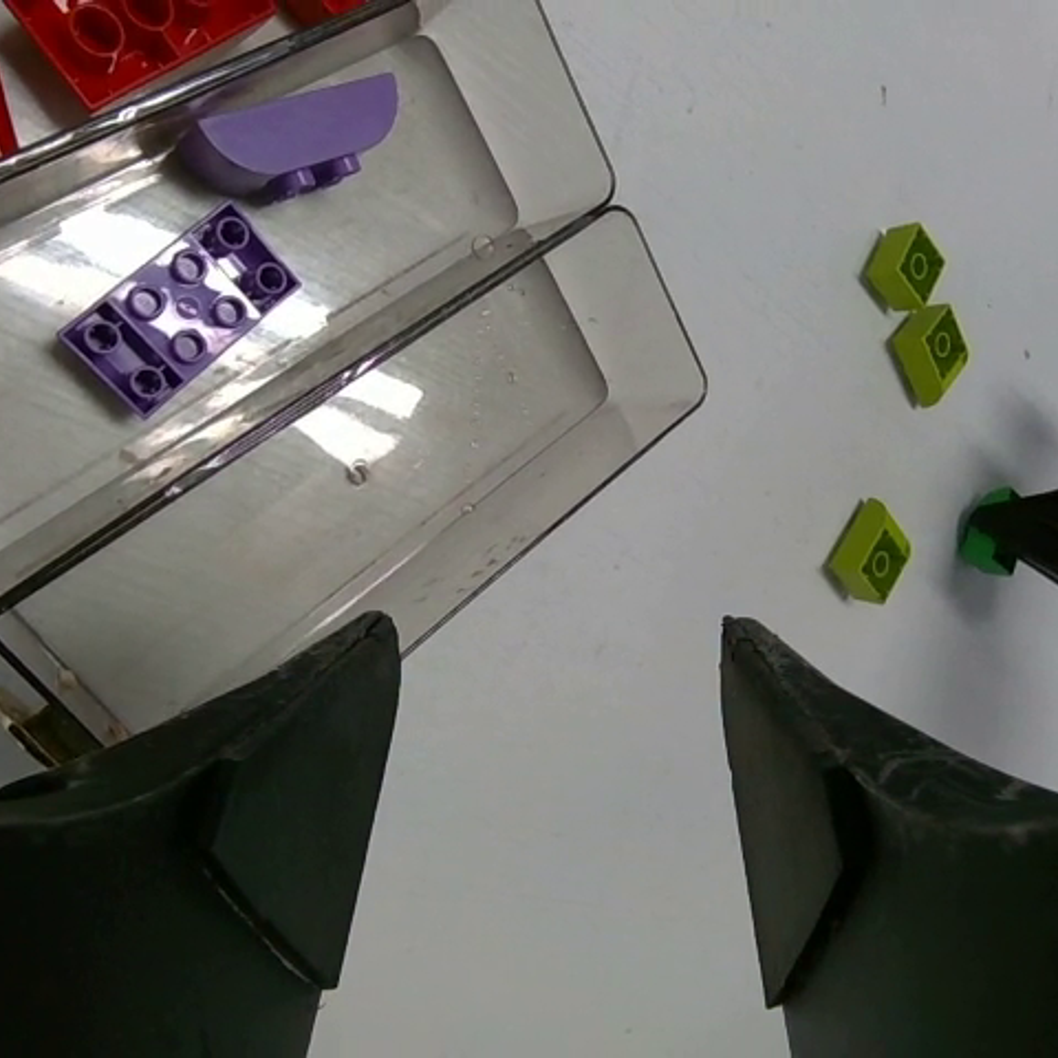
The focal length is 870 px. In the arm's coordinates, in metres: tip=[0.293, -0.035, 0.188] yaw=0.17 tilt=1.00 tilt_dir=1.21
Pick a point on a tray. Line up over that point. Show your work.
Tray: pixel (474, 236)
Where the gripper would land: (247, 555)
Offset right in the picture: about 0.084 m
Offset up in the picture: about 0.116 m
Picture right, in the arm's axes = (cos(yaw), sin(yaw)) = (cos(0.17), sin(0.17)) = (0.986, 0.169)
Picture up, in the arm's axes = (-sin(yaw), cos(yaw)) = (-0.169, 0.986)
Move = offset right * picture right + offset up * picture up = 0.084 * (0.986, 0.169) + 0.116 * (-0.169, 0.986) = (0.063, 0.129) m
New position = tip + move = (0.293, -0.035) + (0.063, 0.129) = (0.356, 0.094) m
Length of the move = sqrt(0.063^2 + 0.129^2) = 0.144 m
Lined up already (within 0.02 m)? 0.144 >= 0.02, so no
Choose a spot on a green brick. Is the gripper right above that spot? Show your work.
Green brick: pixel (871, 556)
Where the gripper would land: (247, 555)
Offset right in the picture: about 0.312 m
Offset up in the picture: about -0.016 m
Picture right, in the arm's axes = (cos(yaw), sin(yaw)) = (cos(0.17), sin(0.17)) = (0.986, 0.169)
Picture up, in the arm's axes = (-sin(yaw), cos(yaw)) = (-0.169, 0.986)
Move = offset right * picture right + offset up * picture up = 0.312 * (0.986, 0.169) + (-0.016) * (-0.169, 0.986) = (0.310, 0.037) m
New position = tip + move = (0.293, -0.035) + (0.310, 0.037) = (0.603, 0.002) m
Length of the move = sqrt(0.310^2 + 0.037^2) = 0.312 m
Lined up (within 0.02 m)? 0.312 >= 0.02, so no
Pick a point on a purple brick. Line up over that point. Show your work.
Purple brick: pixel (150, 336)
Where the gripper would land: (247, 555)
Offset right in the picture: about -0.032 m
Offset up in the picture: about 0.066 m
Picture right, in the arm's axes = (cos(yaw), sin(yaw)) = (cos(0.17), sin(0.17)) = (0.986, 0.169)
Picture up, in the arm's axes = (-sin(yaw), cos(yaw)) = (-0.169, 0.986)
Move = offset right * picture right + offset up * picture up = -0.032 * (0.986, 0.169) + 0.066 * (-0.169, 0.986) = (-0.043, 0.060) m
New position = tip + move = (0.293, -0.035) + (-0.043, 0.060) = (0.250, 0.025) m
Length of the move = sqrt((-0.043)^2 + 0.060^2) = 0.074 m
Lined up already (within 0.02 m)? 0.074 >= 0.02, so no
